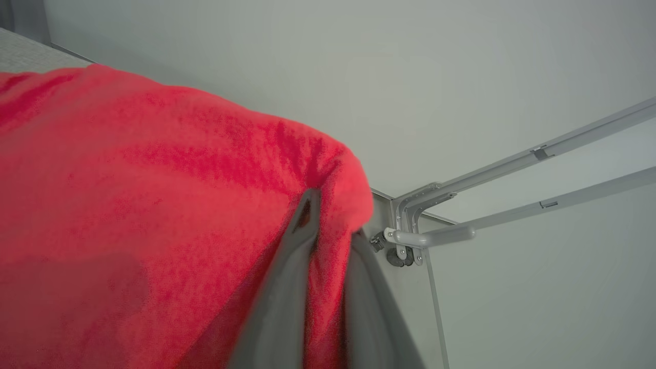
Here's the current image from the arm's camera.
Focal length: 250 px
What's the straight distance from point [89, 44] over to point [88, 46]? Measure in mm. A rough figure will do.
~5 mm
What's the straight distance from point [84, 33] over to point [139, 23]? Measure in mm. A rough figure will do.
~96 mm
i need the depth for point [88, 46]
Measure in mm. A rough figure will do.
~382 mm
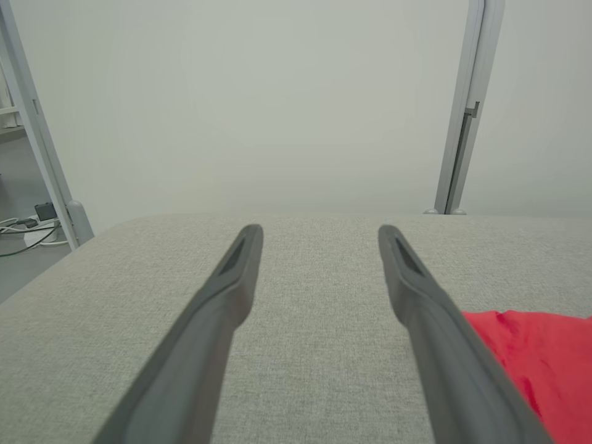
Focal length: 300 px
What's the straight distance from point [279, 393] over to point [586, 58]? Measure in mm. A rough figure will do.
~849 mm
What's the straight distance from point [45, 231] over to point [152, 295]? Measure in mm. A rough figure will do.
~1261 mm
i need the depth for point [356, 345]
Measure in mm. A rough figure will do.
~243 mm
